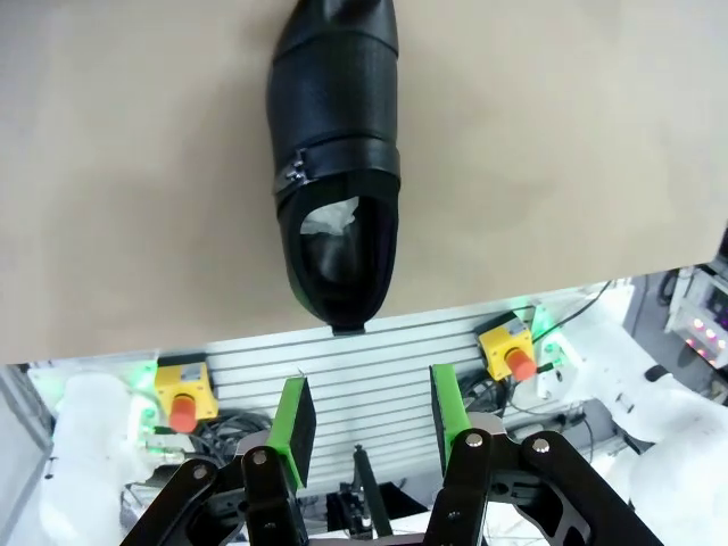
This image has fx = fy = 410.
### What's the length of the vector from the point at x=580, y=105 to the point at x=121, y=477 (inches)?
Around 27.5in, point to point.

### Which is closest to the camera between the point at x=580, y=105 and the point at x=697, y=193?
The point at x=580, y=105 is closer.

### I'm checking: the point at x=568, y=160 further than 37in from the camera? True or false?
False

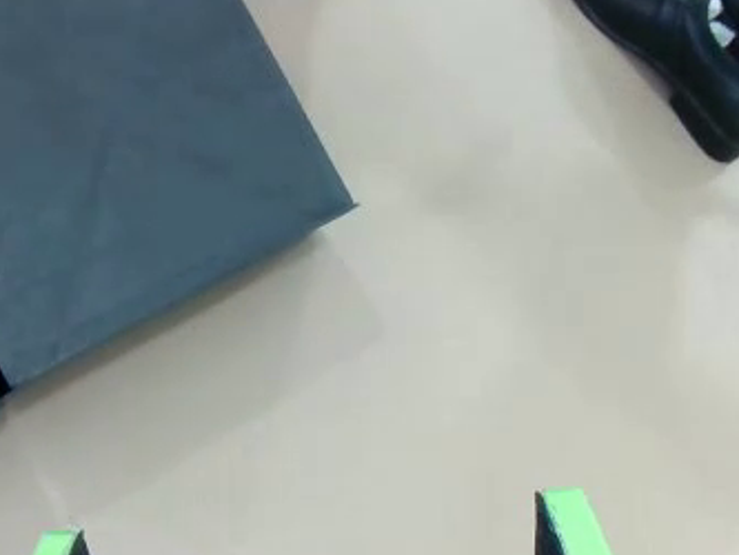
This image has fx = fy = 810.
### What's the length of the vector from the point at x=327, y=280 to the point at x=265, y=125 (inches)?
Around 4.3in, point to point.

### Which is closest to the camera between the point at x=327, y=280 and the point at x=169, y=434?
The point at x=169, y=434 is closer.

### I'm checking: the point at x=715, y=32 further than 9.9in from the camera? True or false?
True

